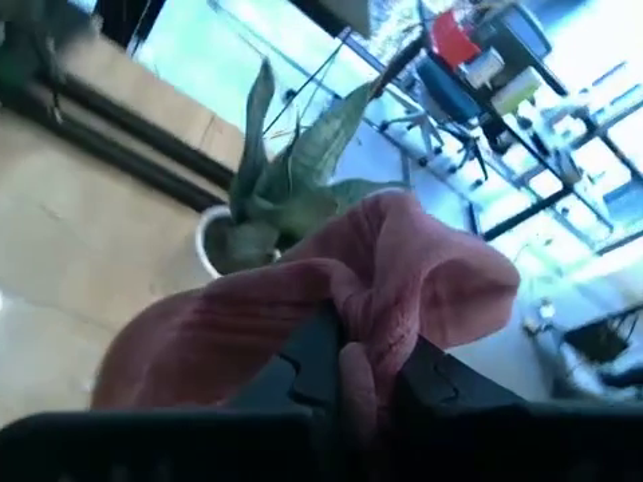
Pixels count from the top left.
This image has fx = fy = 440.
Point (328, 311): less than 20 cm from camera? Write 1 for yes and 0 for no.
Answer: 1
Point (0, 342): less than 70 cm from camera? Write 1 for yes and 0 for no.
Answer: 1
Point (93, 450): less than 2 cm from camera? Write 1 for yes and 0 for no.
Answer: 0
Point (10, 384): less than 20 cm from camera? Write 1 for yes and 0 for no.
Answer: 0
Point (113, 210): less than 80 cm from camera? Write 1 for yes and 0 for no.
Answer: 1
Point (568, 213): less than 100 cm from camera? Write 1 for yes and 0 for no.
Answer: 0
